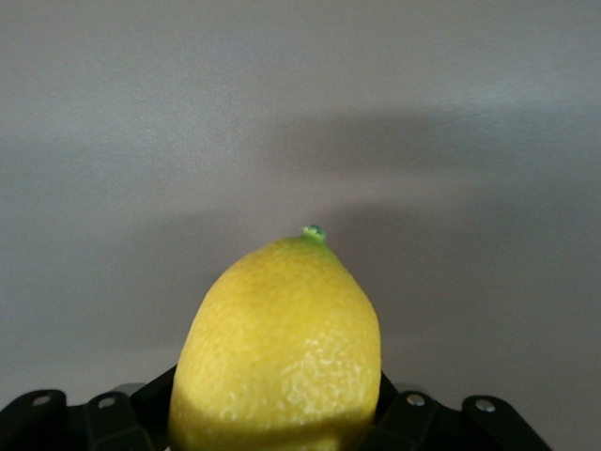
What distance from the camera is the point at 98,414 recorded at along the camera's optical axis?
0.100m

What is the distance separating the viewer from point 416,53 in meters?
0.186

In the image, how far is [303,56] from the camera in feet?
0.613

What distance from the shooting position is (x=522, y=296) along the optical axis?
218 millimetres

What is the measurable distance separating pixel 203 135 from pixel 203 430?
14.9cm

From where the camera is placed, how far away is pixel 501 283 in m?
0.216

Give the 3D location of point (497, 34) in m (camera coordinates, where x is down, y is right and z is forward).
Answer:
(-0.100, 0.099, 0.184)

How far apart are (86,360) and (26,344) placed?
0.124 ft

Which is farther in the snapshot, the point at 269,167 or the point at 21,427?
the point at 269,167

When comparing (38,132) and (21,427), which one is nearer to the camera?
(21,427)

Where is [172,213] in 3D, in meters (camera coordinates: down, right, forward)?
(-0.009, -0.074, 0.206)

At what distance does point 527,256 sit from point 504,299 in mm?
29

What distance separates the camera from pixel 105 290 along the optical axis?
0.711 feet

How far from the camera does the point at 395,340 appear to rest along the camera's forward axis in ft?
0.738

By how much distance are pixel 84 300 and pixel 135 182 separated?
0.081 meters

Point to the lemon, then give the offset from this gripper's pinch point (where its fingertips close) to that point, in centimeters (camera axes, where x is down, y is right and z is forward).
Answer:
[277,352], offset (-3.1, 0.4, -7.3)

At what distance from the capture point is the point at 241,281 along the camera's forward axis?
10.6cm

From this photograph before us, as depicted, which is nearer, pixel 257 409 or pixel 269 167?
pixel 257 409
